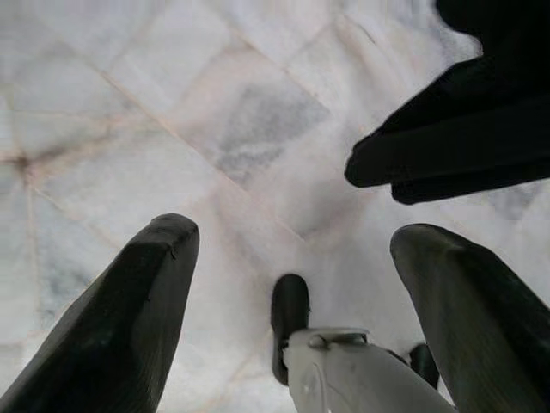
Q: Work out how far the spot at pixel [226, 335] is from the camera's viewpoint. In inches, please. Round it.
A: ~24 inches
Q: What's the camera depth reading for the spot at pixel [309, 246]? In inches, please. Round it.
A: ~26 inches
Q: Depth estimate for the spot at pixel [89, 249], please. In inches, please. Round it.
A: ~23 inches
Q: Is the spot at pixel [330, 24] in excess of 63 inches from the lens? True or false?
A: False
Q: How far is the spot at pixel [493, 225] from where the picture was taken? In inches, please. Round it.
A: ~29 inches
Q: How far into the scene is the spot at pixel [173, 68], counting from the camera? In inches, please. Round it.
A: ~26 inches
